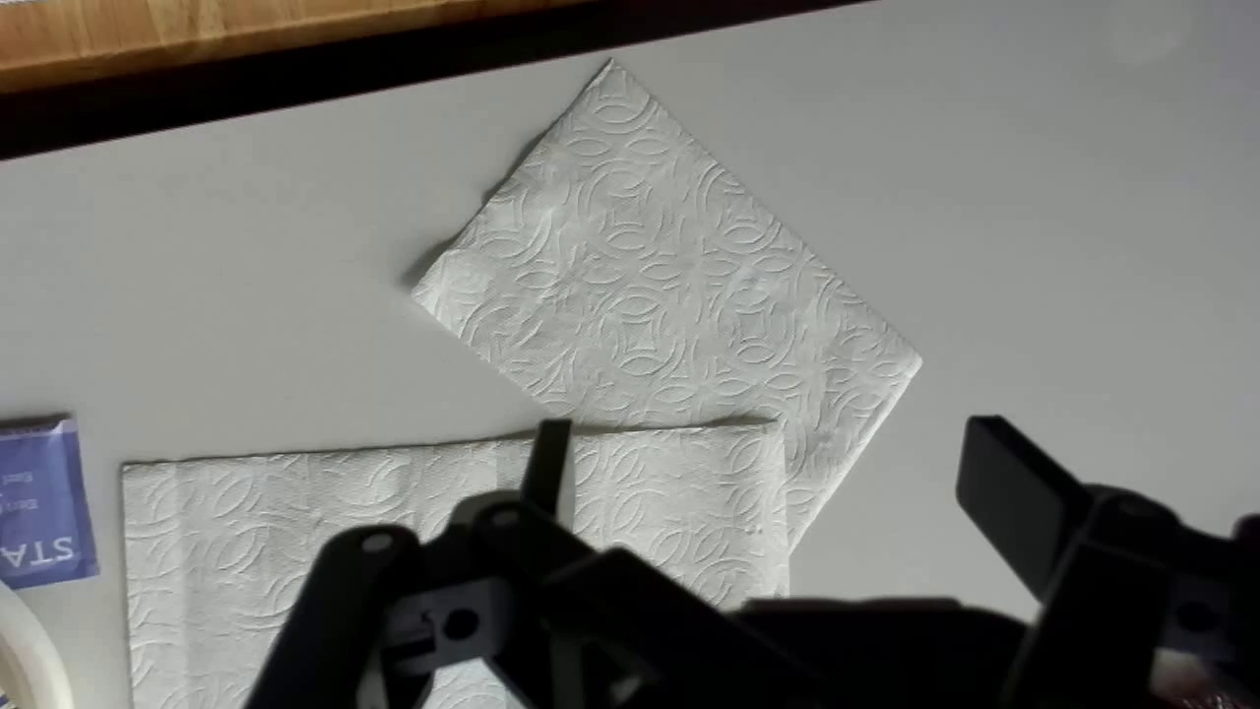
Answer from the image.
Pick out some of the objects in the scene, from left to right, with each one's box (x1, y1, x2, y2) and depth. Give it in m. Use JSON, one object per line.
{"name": "purple tea bag packet", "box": [0, 419, 98, 589], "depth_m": 0.344}
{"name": "white paper towel", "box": [123, 423, 788, 709], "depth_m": 0.366}
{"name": "white paper towel", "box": [414, 62, 921, 544], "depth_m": 0.421}

